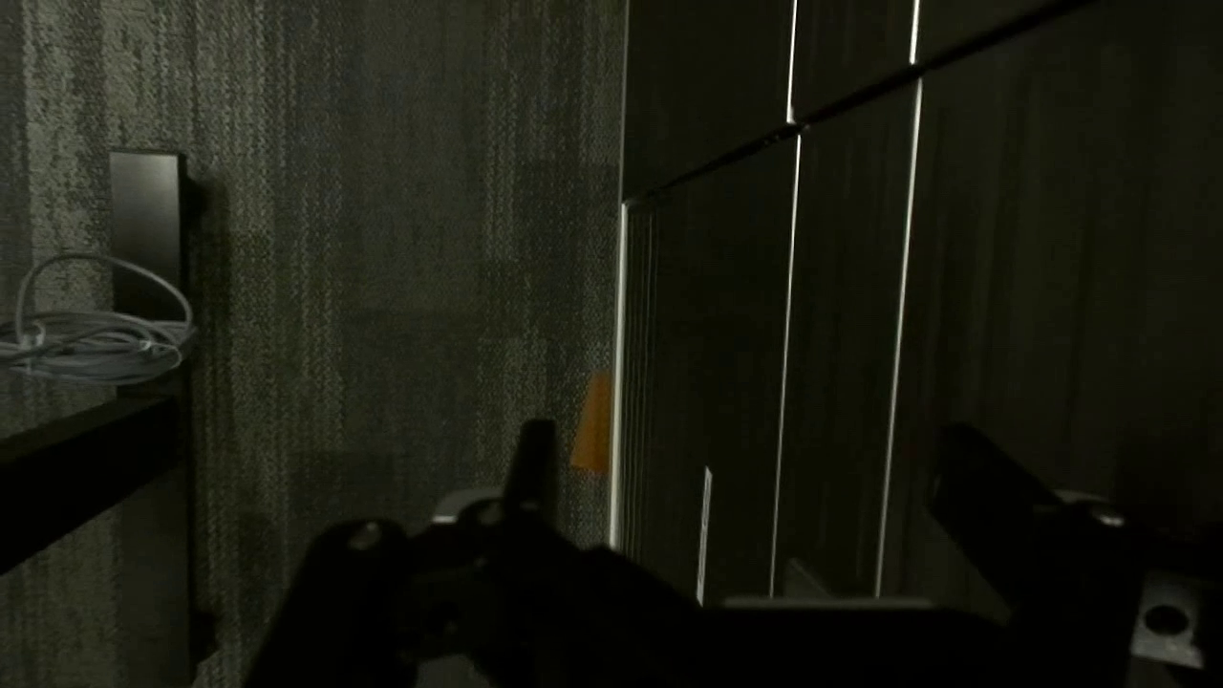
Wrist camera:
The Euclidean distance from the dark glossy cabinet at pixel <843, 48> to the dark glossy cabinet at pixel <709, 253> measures 7.8 in.
